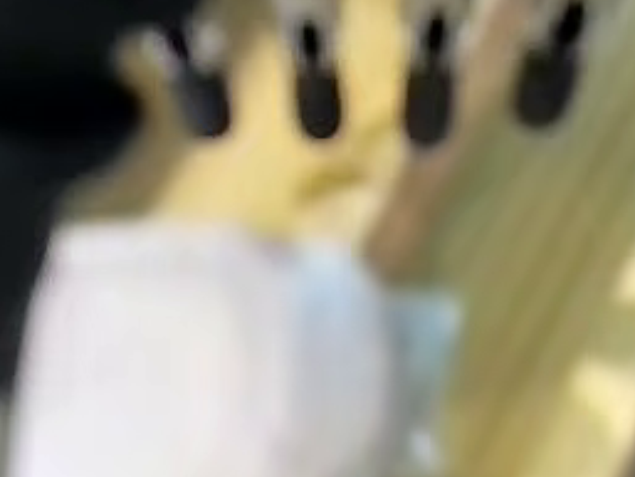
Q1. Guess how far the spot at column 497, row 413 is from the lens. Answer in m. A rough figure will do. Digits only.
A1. 0.36

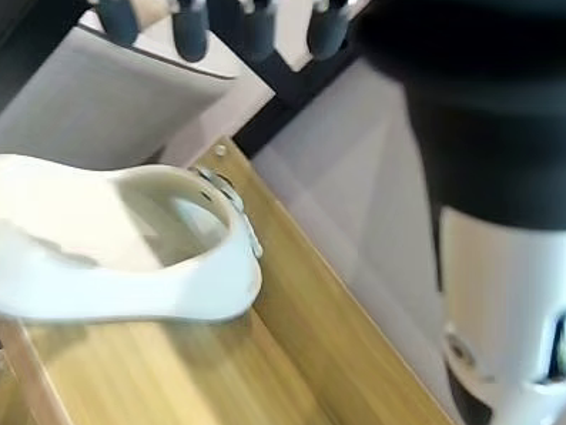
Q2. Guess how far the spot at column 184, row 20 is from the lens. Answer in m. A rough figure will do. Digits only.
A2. 0.16

